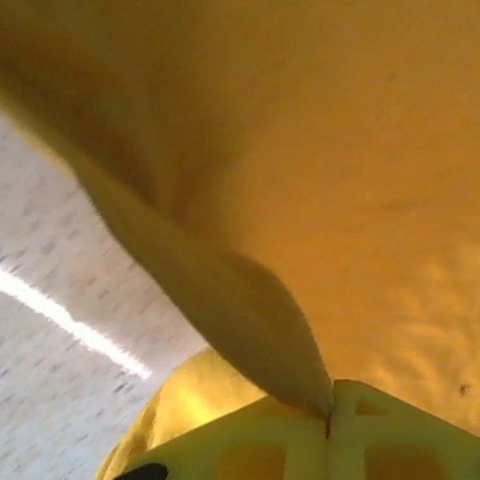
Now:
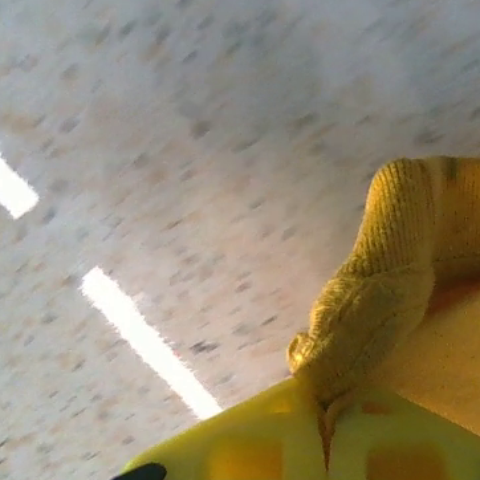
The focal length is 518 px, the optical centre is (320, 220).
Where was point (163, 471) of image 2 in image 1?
on the gripper
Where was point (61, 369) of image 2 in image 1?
out of view
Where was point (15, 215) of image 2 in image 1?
out of view
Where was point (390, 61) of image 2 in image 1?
out of view
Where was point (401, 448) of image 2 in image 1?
on the gripper
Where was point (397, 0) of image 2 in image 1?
out of view
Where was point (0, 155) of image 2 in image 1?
out of view
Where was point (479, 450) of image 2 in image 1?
on the gripper
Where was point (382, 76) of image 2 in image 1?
out of view
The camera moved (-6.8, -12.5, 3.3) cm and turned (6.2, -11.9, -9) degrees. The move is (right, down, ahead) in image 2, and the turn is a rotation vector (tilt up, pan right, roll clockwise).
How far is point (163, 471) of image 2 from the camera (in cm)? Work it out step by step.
Same point in image 1: it moves with the camera, so can't triangulate
Depth: about 6.2 cm
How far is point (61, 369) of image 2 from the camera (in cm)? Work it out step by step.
Same point in image 1: out of view, so can't triangulate
Depth: about 13.2 cm
